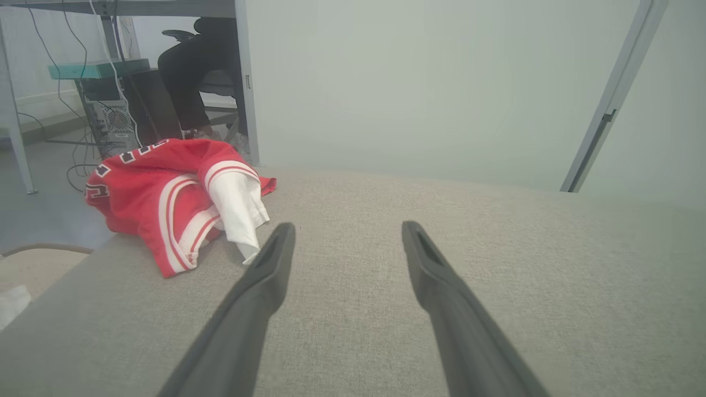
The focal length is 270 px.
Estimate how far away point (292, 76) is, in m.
0.760
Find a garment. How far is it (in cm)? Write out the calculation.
Location: (160, 199)
Edges: (172, 138), (193, 269)
Size in the image = sqrt((193 - 172)^2 + (269 - 138)^2) = 133 px
Actual size: about 14.9 cm
Depth = focal length * actual size / size in the image = 270 * 14.9 / 133 = 30.2 cm
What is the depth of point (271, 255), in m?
0.090
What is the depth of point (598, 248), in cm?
34.2
